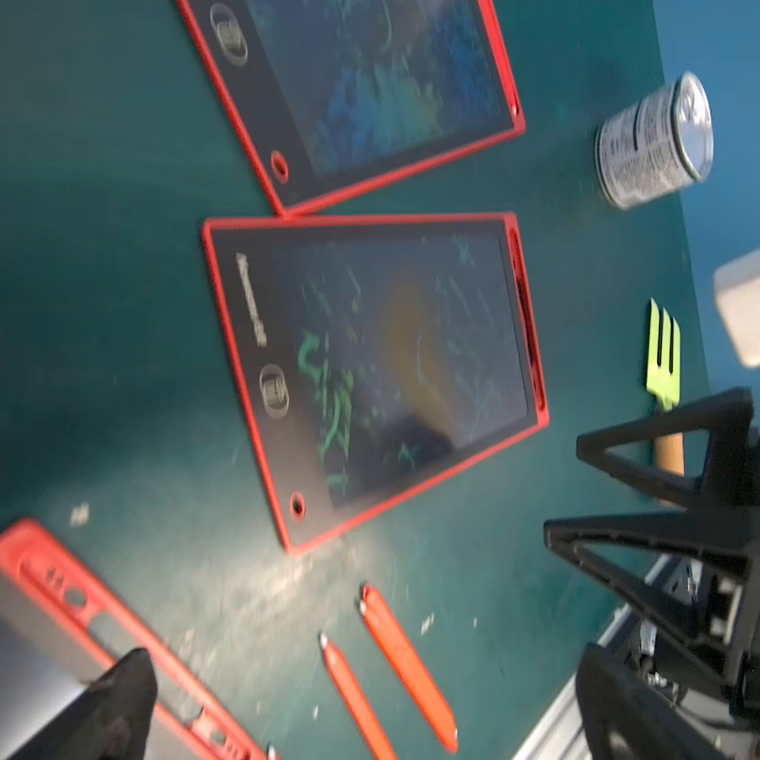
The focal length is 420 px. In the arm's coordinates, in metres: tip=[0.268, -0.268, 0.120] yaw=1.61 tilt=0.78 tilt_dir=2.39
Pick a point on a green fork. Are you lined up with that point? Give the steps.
Green fork: at (660, 356)
Where the gripper would land if lowered straight down: (222, 551)
Offset right in the picture ≈ 0.421 m
Offset up in the picture ≈ 0.116 m
Picture right, in the arm's axes = (cos(yaw), sin(yaw)) = (cos(1.61), sin(1.61)) = (-0.039, 0.999)
Picture up, in the arm's axes = (-sin(yaw), cos(yaw)) = (-0.999, -0.039)
Move = offset right * picture right + offset up * picture up = 0.421 * (-0.039, 0.999) + 0.116 * (-0.999, -0.039) = (-0.132, 0.416) m
New position = tip + move = (0.268, -0.268) + (-0.132, 0.416) = (0.136, 0.148) m
Length of the move = sqrt((-0.132)^2 + 0.416^2) = 0.436 m
Lined up (within 0.02 m)? 0.436 >= 0.02, so no
